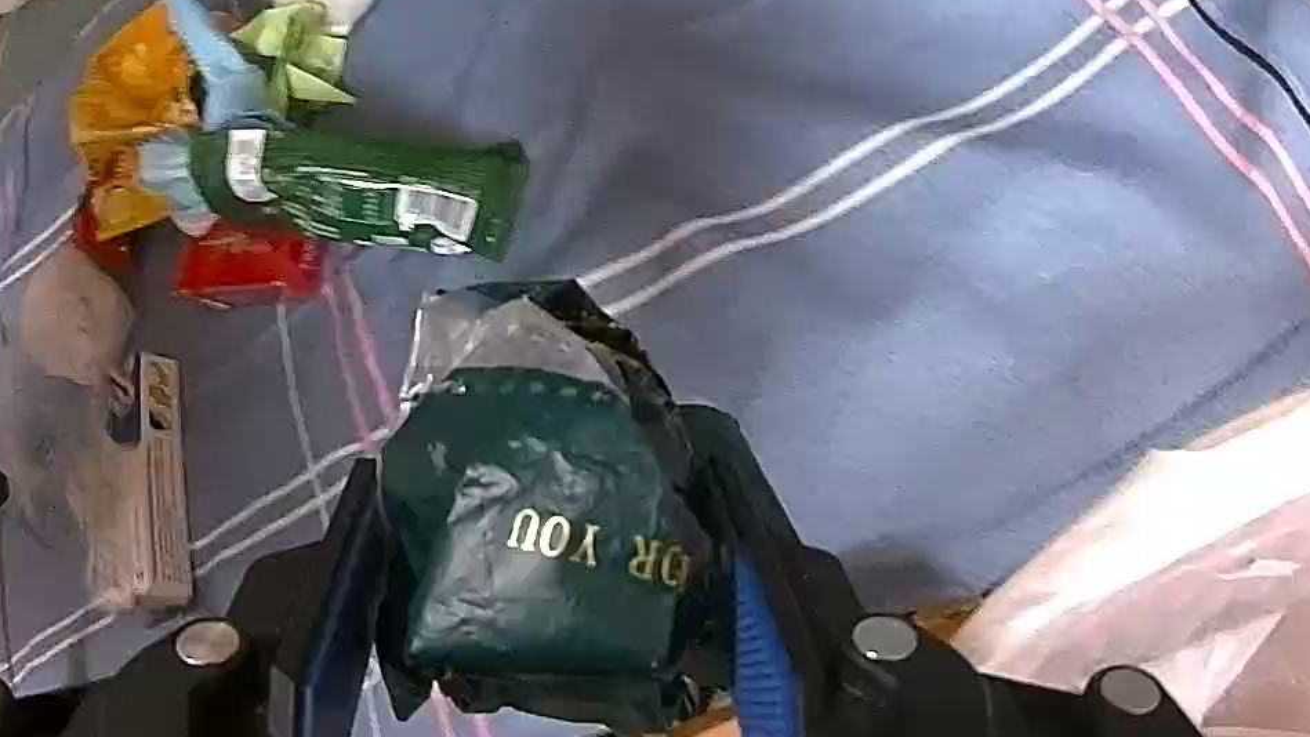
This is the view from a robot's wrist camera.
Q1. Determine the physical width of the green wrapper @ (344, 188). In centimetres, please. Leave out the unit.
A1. 4.3

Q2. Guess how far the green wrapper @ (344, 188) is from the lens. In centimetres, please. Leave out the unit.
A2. 33.3

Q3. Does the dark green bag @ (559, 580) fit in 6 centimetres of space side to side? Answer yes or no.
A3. yes

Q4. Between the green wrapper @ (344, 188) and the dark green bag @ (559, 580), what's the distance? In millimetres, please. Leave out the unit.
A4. 260

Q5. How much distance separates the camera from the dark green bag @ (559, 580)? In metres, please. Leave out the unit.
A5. 0.097

